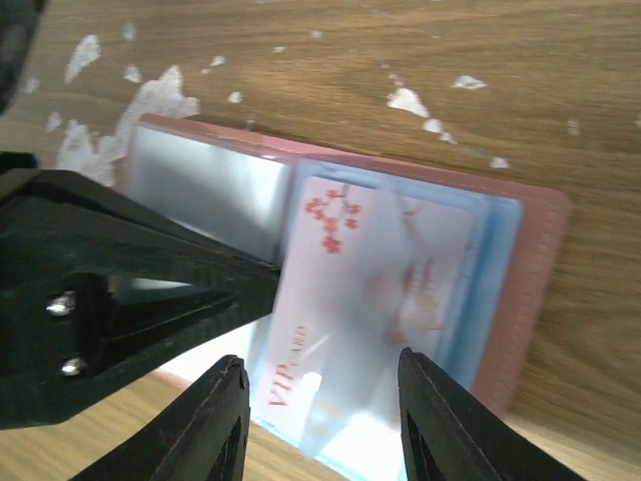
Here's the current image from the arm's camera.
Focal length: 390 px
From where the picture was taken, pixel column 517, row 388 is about 11 cm away.
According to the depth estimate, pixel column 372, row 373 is 12 cm from the camera.
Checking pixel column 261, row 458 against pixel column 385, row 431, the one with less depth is pixel column 385, row 431.
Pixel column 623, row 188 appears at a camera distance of 10 cm.
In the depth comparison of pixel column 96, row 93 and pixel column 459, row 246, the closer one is pixel column 459, row 246.
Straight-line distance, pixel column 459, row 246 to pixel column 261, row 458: 11 cm.
